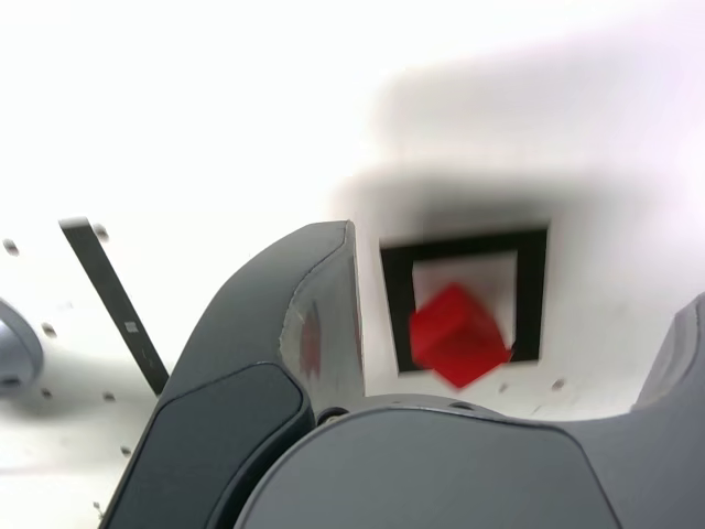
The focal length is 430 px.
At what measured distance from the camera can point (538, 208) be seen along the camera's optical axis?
0.780 ft

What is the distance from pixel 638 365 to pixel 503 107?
0.204 m

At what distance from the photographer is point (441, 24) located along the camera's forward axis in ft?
0.644

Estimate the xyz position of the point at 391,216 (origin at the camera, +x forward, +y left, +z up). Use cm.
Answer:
(24.6, -2.4, 2.8)

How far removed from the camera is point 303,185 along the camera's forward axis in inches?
9.42

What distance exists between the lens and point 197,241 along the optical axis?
0.856 feet

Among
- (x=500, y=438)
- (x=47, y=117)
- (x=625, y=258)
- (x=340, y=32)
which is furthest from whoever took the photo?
(x=625, y=258)

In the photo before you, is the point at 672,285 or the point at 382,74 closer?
the point at 382,74

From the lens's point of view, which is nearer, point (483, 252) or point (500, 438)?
point (500, 438)

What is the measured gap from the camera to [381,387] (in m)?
0.314

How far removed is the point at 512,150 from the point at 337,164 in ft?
0.302

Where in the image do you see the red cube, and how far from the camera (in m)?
(456,336), 0.237 m

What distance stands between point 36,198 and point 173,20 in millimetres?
137

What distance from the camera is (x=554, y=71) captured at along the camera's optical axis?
203mm

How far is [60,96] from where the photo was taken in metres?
0.222

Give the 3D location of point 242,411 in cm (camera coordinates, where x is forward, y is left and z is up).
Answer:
(6.7, 1.7, -2.3)

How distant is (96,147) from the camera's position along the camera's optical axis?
235 mm

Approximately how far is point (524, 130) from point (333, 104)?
0.098 metres
